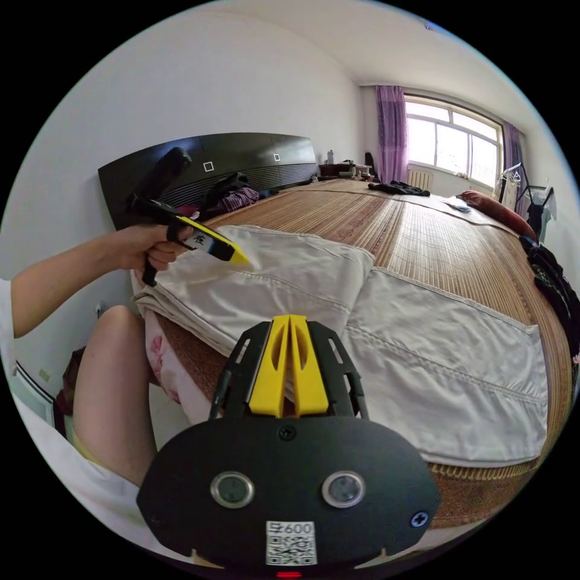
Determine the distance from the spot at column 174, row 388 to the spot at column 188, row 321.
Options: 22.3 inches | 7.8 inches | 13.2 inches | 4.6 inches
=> 4.6 inches
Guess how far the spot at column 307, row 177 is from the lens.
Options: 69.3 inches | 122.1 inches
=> 69.3 inches
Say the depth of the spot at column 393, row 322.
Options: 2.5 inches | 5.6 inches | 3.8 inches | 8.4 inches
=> 8.4 inches
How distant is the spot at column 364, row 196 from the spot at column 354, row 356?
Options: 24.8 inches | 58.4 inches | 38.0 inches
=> 38.0 inches
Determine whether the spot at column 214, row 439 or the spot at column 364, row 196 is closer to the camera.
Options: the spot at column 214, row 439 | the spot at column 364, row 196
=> the spot at column 214, row 439
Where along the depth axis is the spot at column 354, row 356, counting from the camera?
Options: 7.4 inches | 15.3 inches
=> 7.4 inches
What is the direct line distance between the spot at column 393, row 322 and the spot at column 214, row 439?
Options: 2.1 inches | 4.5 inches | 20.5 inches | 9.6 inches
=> 9.6 inches
